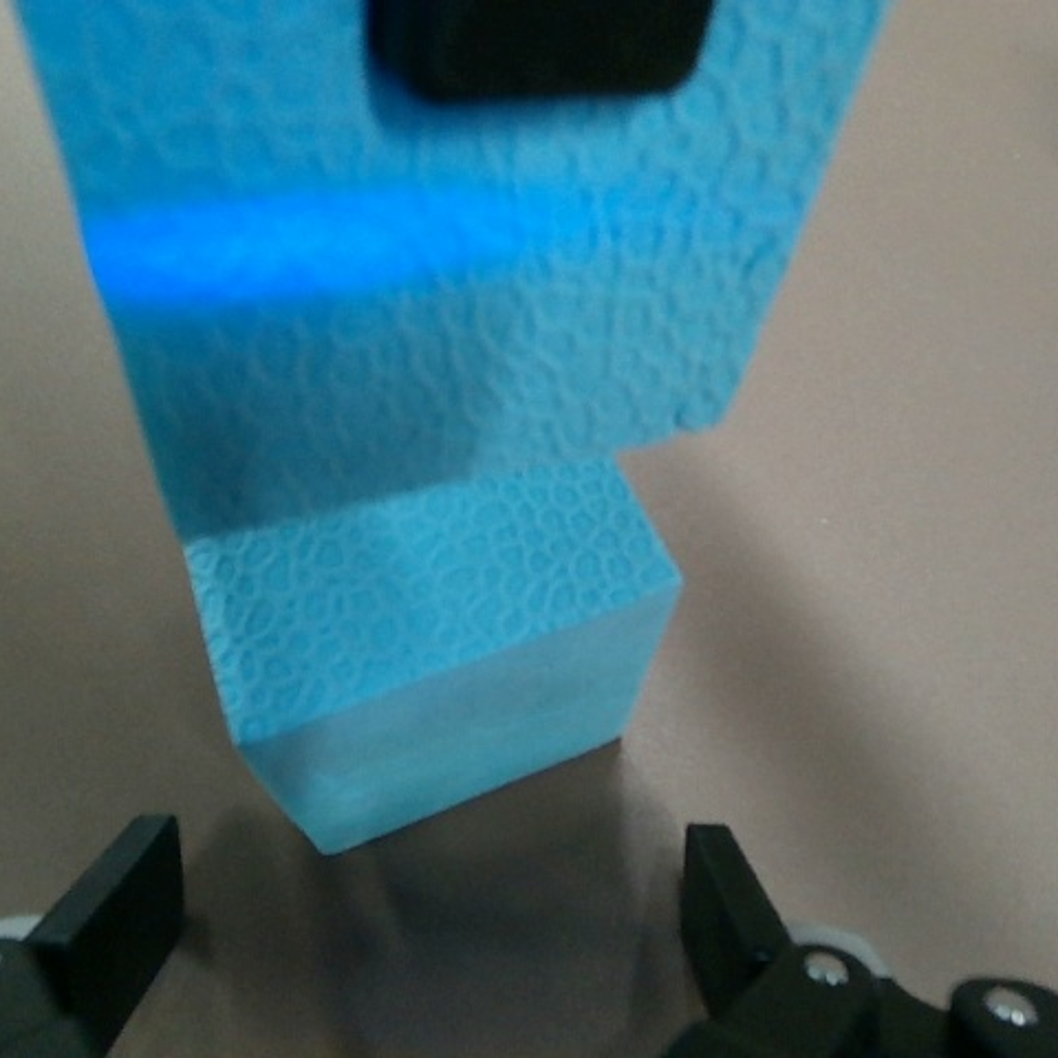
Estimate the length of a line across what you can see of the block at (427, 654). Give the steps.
Real size ≈ 5.9 cm
Opposite edges: (223, 706), (676, 593)
Apparent size = sqrt((676 - 223)^2 + (706 - 593)^2) = 467 px
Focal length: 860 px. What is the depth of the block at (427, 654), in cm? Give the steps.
Distance from the camera = focal length * real size / apparent size = 860 * 5.9 / 467 = 10.9 cm
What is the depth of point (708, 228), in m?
0.074
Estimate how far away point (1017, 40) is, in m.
0.293
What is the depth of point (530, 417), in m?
0.085
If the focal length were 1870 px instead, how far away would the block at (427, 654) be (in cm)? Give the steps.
Distance from the camera = focal length * real size / apparent size = 1870 * 5.9 / 467 = 23.6 cm
